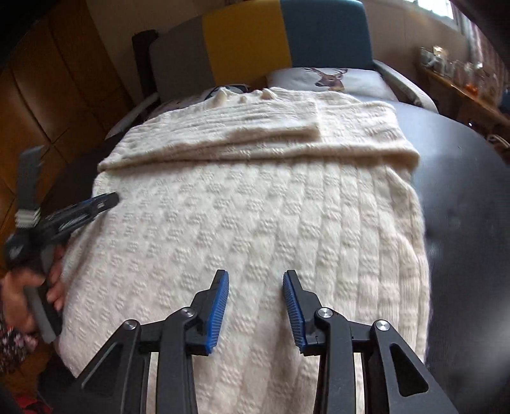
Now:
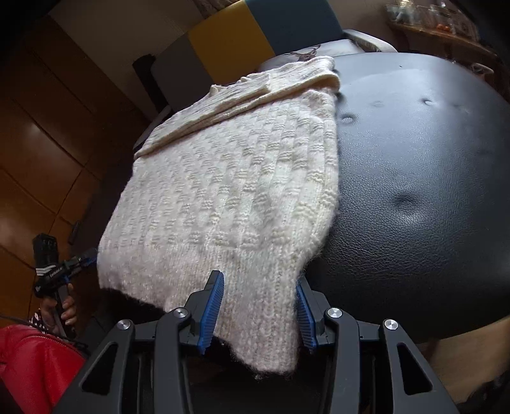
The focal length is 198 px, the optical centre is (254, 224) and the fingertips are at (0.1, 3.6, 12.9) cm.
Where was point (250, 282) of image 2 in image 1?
out of view
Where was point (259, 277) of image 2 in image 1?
out of view
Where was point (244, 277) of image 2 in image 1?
out of view
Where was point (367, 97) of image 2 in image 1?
[441, 196]
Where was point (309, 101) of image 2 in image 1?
[391, 194]
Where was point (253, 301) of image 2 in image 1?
out of view
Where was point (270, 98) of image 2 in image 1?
[323, 153]
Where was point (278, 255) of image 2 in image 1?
out of view
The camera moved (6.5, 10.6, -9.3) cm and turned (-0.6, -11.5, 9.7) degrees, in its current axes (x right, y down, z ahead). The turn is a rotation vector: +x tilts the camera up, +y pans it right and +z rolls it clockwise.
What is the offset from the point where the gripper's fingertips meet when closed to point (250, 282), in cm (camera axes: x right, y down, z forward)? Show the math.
Same point in image 1: out of view, so can't triangulate
Depth by eye ≈ 12.9 cm
Right of the camera = (x − centre x) × depth ÷ focal length = (250 − 254) × 12.9 ÷ 198 = -0.3 cm
Down from the camera = (y − centre y) × depth ÷ focal length = (282 − 224) × 12.9 ÷ 198 = 3.8 cm
From the fingertips = (right, down, depth) − fingertips = (-0.3, 3.8, 12.9) − (0.1, 3.6, 12.9) = (-0.4, 0.2, 0.0) cm
Between the fingers? yes
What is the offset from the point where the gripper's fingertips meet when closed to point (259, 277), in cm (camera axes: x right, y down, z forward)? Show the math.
Same point in image 1: out of view, so can't triangulate
Depth by eye ≈ 12.3 cm
Right of the camera = (x − centre x) × depth ÷ focal length = (259 − 254) × 12.3 ÷ 198 = 0.3 cm
Down from the camera = (y − centre y) × depth ÷ focal length = (277 − 224) × 12.3 ÷ 198 = 3.3 cm
From the fingertips = (right, down, depth) − fingertips = (0.3, 3.3, 12.3) − (0.1, 3.6, 12.9) = (0.2, -0.3, -0.6) cm
Between the fingers? yes
